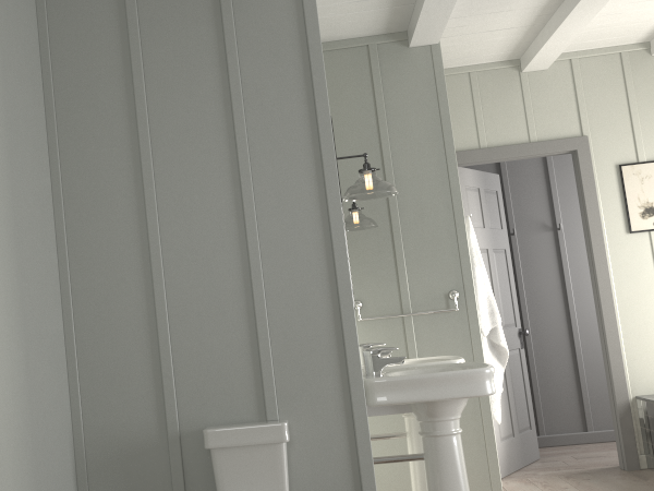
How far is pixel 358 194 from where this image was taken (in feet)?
12.9

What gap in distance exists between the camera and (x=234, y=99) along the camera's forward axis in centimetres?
393

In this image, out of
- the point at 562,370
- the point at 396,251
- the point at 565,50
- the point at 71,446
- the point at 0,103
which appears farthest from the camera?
the point at 562,370

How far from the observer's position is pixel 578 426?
26.0 ft

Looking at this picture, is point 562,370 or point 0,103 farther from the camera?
point 562,370

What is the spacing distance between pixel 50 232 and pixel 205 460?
1105 millimetres

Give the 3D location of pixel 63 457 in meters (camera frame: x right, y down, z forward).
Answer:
(-1.02, 0.82, 3.65)

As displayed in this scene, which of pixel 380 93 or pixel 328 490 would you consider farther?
pixel 380 93

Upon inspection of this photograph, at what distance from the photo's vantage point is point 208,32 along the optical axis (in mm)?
3962

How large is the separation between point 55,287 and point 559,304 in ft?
16.8

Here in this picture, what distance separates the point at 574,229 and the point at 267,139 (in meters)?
4.67

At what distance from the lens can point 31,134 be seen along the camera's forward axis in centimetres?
367

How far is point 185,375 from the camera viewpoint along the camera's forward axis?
3.85 metres

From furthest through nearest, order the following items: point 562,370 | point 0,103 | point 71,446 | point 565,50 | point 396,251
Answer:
point 562,370
point 565,50
point 396,251
point 71,446
point 0,103

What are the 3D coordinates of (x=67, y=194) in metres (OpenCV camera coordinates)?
(-1.08, -0.21, 3.90)

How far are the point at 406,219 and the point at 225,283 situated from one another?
6.62 ft

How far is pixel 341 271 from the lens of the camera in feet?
12.7

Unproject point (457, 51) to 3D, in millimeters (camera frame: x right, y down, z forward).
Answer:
(835, -1256, 6390)

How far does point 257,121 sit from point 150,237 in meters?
0.65

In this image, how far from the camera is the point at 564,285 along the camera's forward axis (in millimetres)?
8001

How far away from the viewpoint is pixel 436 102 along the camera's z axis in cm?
574

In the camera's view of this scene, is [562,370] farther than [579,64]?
Yes

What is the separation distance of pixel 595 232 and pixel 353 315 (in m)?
3.30
